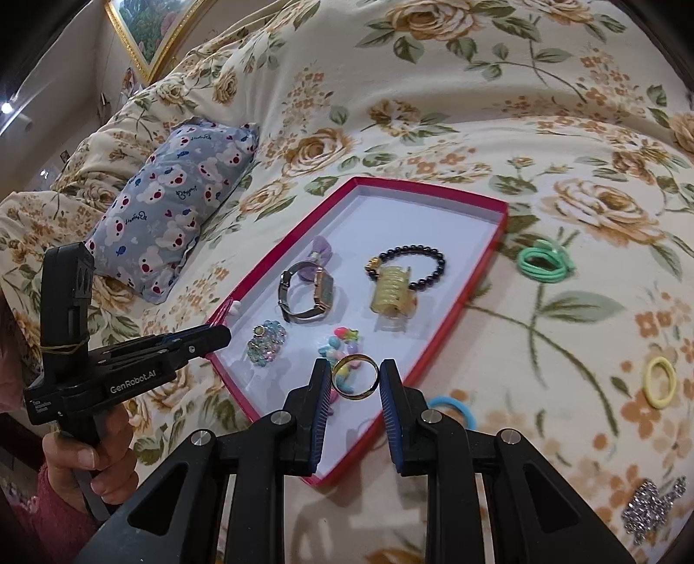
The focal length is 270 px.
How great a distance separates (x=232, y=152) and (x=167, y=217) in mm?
256

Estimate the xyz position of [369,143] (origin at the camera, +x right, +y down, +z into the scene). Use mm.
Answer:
(33, -299, 456)

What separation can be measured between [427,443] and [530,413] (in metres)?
0.11

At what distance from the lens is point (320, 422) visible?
8.5cm

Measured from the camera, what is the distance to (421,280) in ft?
0.74

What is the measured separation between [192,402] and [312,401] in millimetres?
267

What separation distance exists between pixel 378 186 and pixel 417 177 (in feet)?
0.24

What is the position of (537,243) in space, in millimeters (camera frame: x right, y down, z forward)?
(162, -47, 190)

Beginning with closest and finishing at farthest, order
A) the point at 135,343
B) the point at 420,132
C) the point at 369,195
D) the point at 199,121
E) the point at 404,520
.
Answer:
1. the point at 404,520
2. the point at 135,343
3. the point at 369,195
4. the point at 420,132
5. the point at 199,121

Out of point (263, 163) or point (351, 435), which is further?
point (263, 163)

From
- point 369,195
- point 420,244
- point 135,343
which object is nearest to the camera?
point 135,343

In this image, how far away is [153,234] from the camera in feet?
1.53

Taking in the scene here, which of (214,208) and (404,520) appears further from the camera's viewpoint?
(214,208)

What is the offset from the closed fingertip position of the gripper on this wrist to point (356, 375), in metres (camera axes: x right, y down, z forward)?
(0.002, 0.024, 0.070)

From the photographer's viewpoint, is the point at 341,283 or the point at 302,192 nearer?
the point at 341,283

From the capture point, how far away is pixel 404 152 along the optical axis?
0.41 meters

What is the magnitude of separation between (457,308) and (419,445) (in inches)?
5.26

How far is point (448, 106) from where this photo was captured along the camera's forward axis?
37.2cm

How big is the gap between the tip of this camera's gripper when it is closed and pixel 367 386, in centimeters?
6.9

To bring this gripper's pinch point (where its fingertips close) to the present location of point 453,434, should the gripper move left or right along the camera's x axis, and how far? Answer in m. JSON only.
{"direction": "right", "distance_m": 0.030}

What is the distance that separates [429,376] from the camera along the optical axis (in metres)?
0.18

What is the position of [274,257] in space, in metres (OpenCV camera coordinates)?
(-0.091, -0.046, 0.301)

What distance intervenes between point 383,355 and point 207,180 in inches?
24.98

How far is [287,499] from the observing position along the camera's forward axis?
14.4 centimetres

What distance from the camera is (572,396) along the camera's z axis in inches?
4.71

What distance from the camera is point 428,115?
1.322ft

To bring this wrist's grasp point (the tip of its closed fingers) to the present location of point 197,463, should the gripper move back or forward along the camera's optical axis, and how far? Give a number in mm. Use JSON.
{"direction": "back", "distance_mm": 75}
